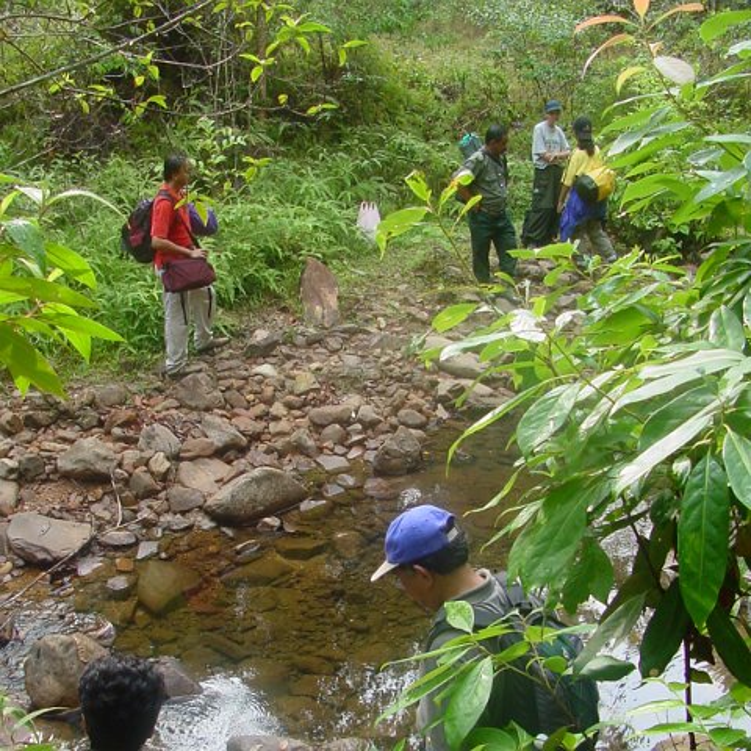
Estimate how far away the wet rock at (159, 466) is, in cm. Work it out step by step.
Edges: (150, 457), (168, 474)
True span ≈ 18.0 cm
Span in pixels = √((168 − 150)² + (474 − 457)²) = 25 px
Focal length ≈ 900 px
Distance from the camera = focal length × true span / span in pixels = 900 × 18.0 / 25 = 648.0 cm
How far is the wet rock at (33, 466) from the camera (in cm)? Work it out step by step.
Edges: (31, 453), (31, 481)
True span ≈ 19.9 cm
Span in pixels = 481 − 453 = 28 px
Distance from the camera = focal length × true span / span in pixels = 900 × 19.9 / 28 = 639.6 cm
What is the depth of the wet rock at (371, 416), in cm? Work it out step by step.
Edges: (356, 418), (383, 418)
True span ≈ 22.3 cm
Span in pixels = 383 − 356 = 27 px
Distance from the camera = focal length × true span / span in pixels = 900 × 22.3 / 27 = 743.3 cm
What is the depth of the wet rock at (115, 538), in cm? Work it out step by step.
Edges: (98, 541), (136, 535)
True span ≈ 25.9 cm
Span in pixels = √((136 − 98)² + (541 − 535)²) = 38 px
Distance from the camera = focal length × true span / span in pixels = 900 × 25.9 / 38 = 613.4 cm
